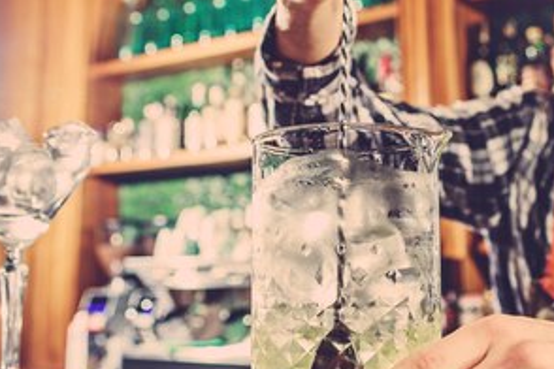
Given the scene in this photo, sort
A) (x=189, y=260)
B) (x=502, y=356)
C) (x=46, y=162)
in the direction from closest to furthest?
(x=502, y=356) → (x=46, y=162) → (x=189, y=260)

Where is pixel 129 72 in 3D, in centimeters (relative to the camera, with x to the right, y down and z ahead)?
(-58, -44, 349)

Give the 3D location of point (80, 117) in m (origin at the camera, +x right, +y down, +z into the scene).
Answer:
(-0.78, -0.27, 3.56)

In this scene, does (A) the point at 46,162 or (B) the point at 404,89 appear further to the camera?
(B) the point at 404,89

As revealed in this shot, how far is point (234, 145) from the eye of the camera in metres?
3.09

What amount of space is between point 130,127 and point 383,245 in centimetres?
299

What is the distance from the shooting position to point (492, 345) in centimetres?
57

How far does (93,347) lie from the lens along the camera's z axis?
2809mm

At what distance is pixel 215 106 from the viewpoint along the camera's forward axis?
10.8 feet

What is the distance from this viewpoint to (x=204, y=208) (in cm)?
344

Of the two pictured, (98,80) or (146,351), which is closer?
(146,351)

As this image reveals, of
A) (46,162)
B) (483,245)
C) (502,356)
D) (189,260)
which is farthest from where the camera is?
(189,260)

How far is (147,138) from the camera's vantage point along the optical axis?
11.2 feet

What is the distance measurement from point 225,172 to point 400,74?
90 centimetres

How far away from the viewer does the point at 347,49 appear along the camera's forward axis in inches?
27.3

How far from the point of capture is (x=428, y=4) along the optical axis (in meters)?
2.61

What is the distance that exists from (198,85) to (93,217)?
2.20ft

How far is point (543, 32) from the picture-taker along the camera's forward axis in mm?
2586

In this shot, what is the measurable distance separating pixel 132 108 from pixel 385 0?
4.25ft

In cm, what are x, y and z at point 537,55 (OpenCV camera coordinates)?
(78, -39, 254)

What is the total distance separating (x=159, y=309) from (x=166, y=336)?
0.09 m

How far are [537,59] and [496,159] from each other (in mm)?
1022
